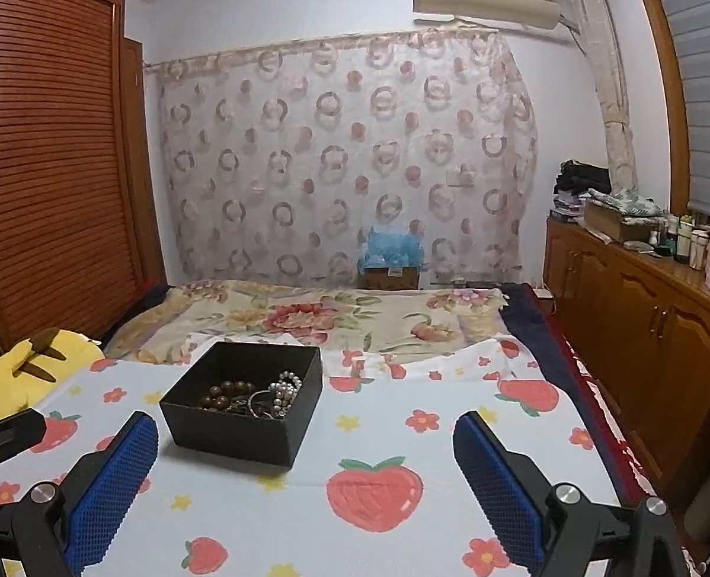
Looking at this photo, what's the depth of pixel <494, 182>?
about 199.7 cm

Pixel <421, 534>: less than 40 cm from camera?
yes

Tell me the distance between pixel <531, 271> and pixel <389, 478>.
about 220.3 cm

Work out how much farther pixel <578, 351> lies from the camera than pixel <175, 543> does.
about 146.5 cm

what's the gap in depth from pixel <88, 146> to pixel <531, 271>
about 120.4 cm

